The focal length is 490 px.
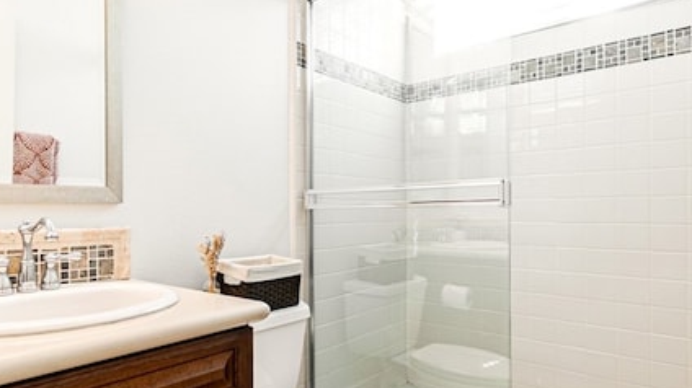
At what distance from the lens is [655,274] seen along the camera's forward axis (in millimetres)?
2165

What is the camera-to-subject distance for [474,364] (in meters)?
1.85

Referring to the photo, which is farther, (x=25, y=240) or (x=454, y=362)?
(x=454, y=362)

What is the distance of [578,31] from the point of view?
2.34 meters

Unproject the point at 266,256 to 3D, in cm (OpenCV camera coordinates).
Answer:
(-30, 23, 177)

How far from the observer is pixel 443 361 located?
195cm

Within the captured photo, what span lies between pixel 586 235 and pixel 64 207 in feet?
6.88

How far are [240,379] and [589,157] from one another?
191 cm

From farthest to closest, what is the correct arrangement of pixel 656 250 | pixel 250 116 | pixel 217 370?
pixel 656 250 > pixel 250 116 > pixel 217 370

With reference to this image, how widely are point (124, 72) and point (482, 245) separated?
1292 mm

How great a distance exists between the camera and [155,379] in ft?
2.64

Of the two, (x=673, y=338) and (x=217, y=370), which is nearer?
(x=217, y=370)

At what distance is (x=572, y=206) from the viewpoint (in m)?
2.33

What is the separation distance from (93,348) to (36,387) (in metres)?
0.09

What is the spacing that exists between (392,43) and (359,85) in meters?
0.21

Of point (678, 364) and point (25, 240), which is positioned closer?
point (25, 240)

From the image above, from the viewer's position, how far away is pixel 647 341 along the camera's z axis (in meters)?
2.17

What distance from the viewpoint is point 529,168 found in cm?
244

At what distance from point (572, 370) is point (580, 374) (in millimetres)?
32

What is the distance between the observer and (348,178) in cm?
205

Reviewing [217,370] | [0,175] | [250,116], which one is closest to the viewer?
[217,370]

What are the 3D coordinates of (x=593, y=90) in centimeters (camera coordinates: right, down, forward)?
(106, -45, 230)

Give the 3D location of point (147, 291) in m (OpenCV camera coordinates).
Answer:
(-0.49, 0.24, 1.15)
